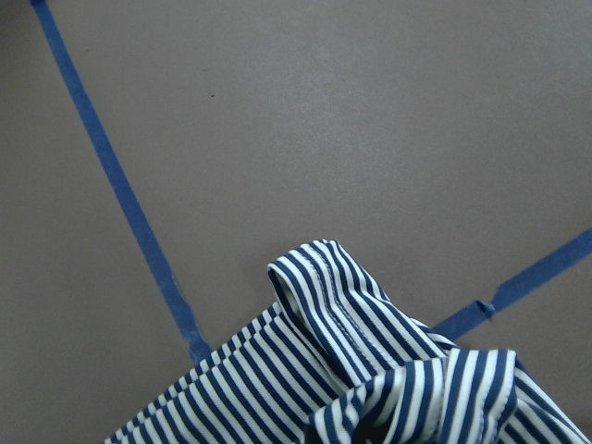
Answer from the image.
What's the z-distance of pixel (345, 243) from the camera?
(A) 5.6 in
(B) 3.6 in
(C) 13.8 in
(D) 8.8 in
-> (D)
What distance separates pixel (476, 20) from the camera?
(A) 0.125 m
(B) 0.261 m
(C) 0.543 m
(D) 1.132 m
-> (B)
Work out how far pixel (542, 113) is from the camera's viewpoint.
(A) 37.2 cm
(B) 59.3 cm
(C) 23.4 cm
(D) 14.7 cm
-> (C)
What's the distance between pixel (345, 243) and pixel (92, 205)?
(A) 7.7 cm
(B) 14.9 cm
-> (B)
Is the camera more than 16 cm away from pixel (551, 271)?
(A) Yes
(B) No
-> (A)
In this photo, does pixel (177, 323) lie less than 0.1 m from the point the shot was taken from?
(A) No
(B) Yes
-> (A)
